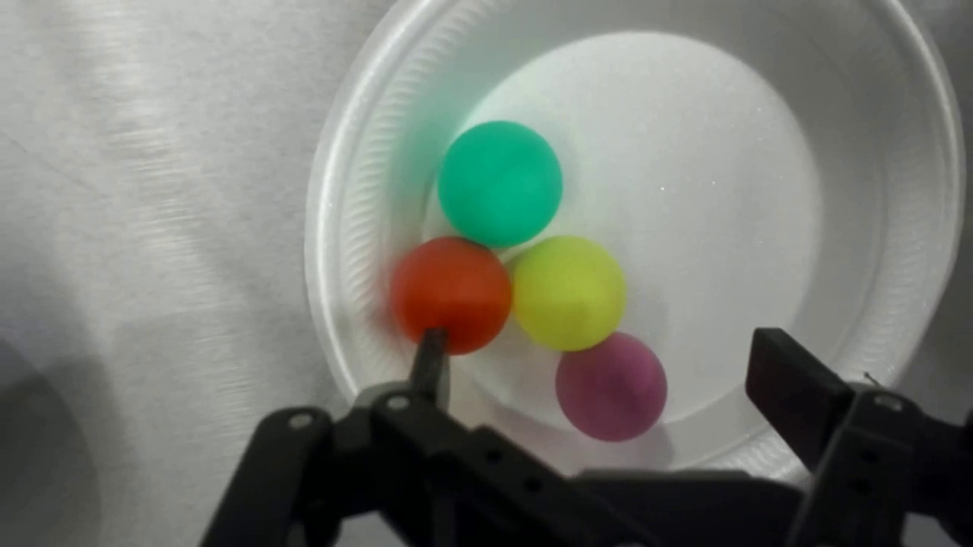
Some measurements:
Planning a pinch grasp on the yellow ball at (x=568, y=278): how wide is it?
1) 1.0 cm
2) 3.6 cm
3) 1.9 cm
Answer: 2
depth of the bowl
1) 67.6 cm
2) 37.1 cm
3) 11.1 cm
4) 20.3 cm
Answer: 4
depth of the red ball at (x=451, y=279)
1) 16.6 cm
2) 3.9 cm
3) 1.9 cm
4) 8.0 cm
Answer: 1
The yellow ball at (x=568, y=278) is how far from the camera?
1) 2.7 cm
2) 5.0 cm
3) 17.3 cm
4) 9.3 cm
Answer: 3
